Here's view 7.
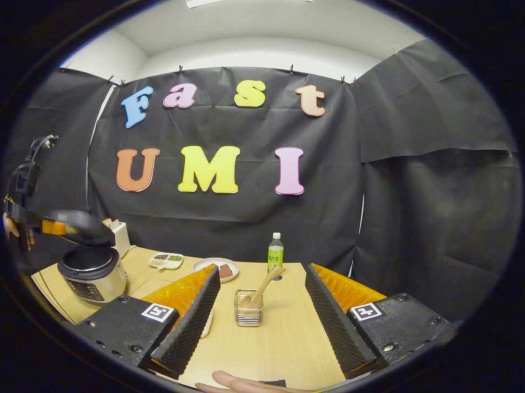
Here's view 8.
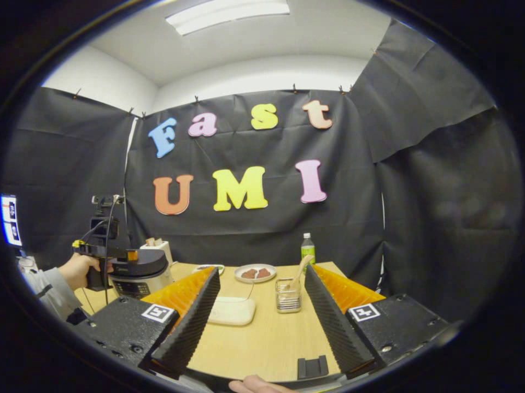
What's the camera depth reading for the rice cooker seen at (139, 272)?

It's about 36.1 cm away.

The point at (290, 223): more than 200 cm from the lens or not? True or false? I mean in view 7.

false

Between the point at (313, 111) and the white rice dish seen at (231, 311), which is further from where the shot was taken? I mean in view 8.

Probably the point at (313, 111).

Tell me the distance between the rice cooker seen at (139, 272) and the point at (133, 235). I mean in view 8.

Around 78.0 cm, point to point.

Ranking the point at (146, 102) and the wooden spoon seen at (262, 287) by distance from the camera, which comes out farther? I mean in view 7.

The point at (146, 102) is deeper.

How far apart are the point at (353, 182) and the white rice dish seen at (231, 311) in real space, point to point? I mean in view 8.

It's about 103.6 cm.

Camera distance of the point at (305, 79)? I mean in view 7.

100.0 cm.

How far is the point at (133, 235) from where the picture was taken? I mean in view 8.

92.6 cm or so.

